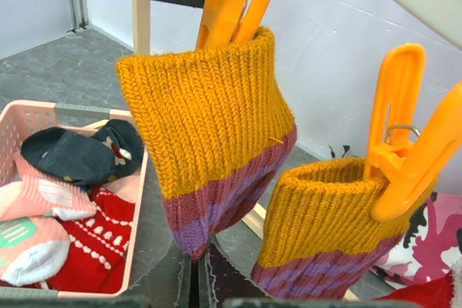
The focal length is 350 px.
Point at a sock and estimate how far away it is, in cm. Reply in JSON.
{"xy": [212, 115], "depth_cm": 10.5}
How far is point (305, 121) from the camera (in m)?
0.642
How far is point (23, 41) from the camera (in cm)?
80.2
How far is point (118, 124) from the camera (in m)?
0.520
